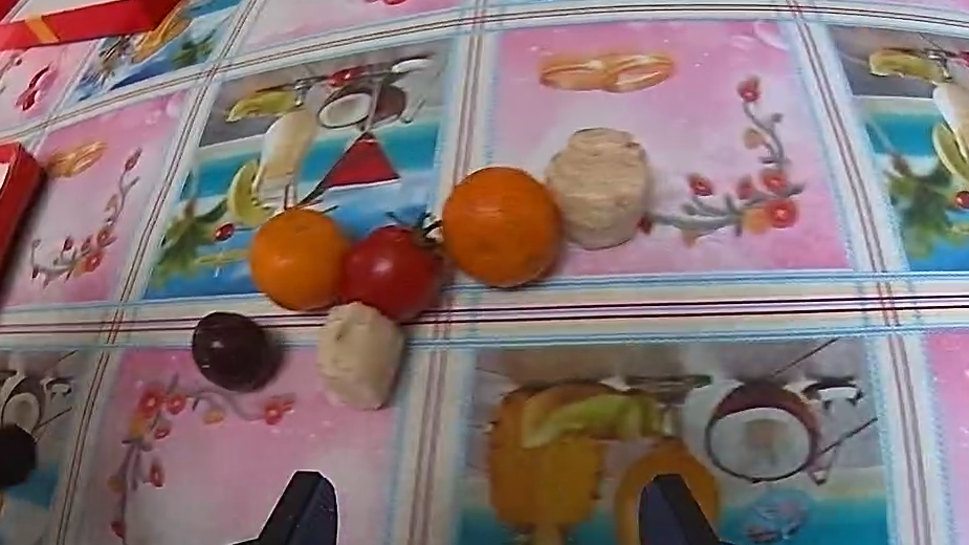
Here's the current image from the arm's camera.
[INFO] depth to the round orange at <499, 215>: 18.3 cm
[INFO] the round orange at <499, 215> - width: 3.5 cm
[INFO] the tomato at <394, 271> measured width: 3.1 cm
